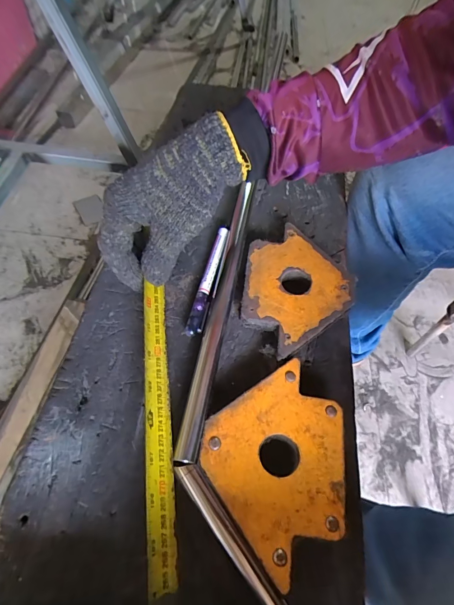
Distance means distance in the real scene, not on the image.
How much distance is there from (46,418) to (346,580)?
241mm

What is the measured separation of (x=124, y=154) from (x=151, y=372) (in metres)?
0.52

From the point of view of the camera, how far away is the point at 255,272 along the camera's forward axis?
1.088ft

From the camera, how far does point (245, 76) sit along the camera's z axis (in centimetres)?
139.4

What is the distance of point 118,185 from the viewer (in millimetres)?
273

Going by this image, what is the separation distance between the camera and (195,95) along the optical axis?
512 mm

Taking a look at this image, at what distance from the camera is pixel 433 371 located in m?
0.74

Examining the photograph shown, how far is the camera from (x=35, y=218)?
88.0 centimetres

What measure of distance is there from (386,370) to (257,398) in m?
0.57

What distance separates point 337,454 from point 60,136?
1194 mm

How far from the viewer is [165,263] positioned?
30.1 cm

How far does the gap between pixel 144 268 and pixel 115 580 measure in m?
0.22

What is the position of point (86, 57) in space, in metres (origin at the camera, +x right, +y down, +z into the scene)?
(-0.204, -0.358, 0.504)

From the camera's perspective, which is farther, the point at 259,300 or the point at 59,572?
the point at 259,300

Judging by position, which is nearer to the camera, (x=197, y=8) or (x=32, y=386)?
(x=32, y=386)

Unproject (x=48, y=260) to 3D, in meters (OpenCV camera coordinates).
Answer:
(-0.426, -0.100, 0.823)

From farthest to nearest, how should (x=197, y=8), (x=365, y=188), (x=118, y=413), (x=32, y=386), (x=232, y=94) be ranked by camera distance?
(x=197, y=8)
(x=32, y=386)
(x=232, y=94)
(x=365, y=188)
(x=118, y=413)

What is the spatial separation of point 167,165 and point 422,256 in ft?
0.94

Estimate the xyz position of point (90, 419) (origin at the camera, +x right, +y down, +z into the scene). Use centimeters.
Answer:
(-10.5, 9.0, 26.8)

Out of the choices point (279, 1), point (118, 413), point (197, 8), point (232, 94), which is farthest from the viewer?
point (279, 1)

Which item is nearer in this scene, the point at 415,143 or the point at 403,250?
the point at 415,143

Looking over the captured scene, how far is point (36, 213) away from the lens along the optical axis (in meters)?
0.89

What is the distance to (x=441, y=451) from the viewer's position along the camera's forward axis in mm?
657
